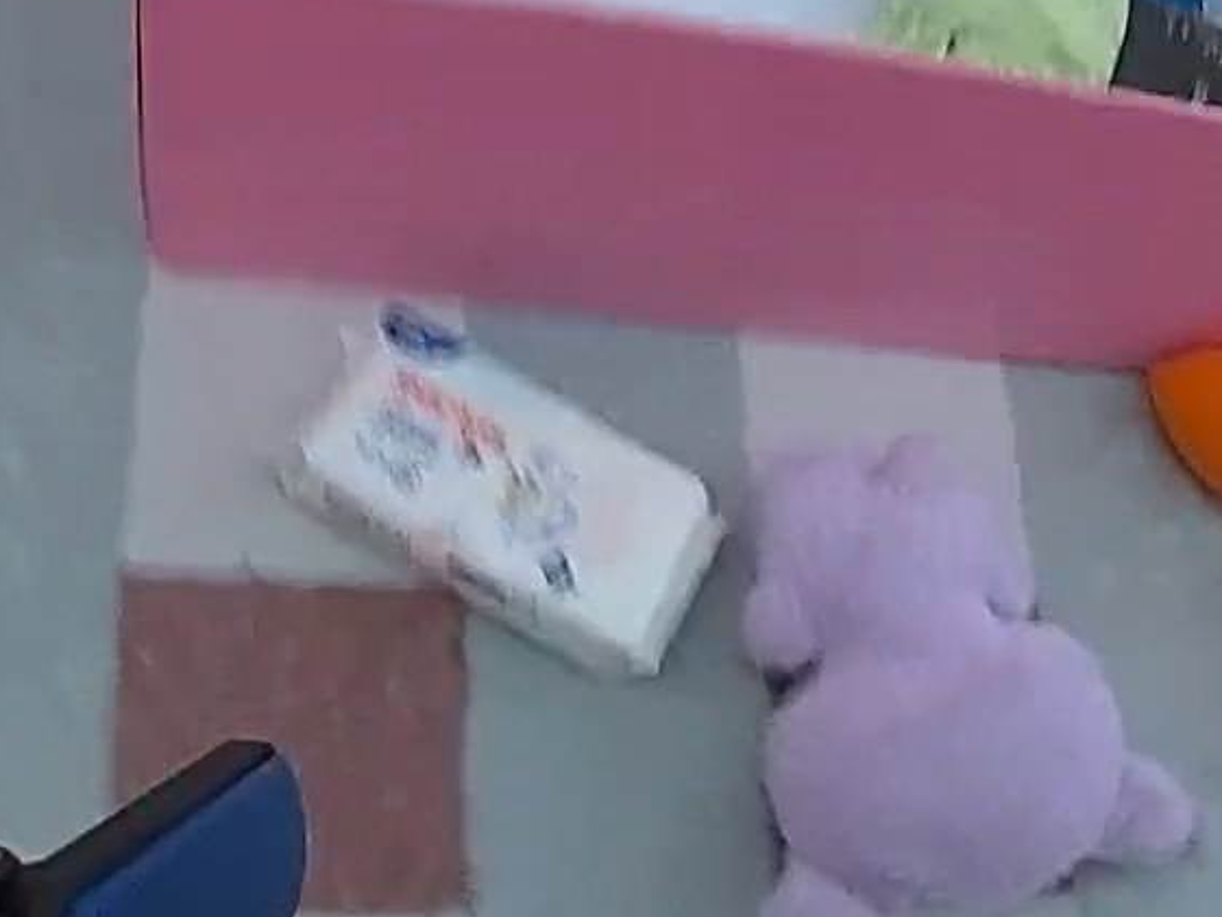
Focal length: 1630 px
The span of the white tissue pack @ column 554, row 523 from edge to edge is 45 millimeters.
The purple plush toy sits 307 millimeters from the camera.
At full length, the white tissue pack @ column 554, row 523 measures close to 82 millimeters.
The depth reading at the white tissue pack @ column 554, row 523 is 318 millimeters.
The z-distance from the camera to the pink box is 259 millimeters.
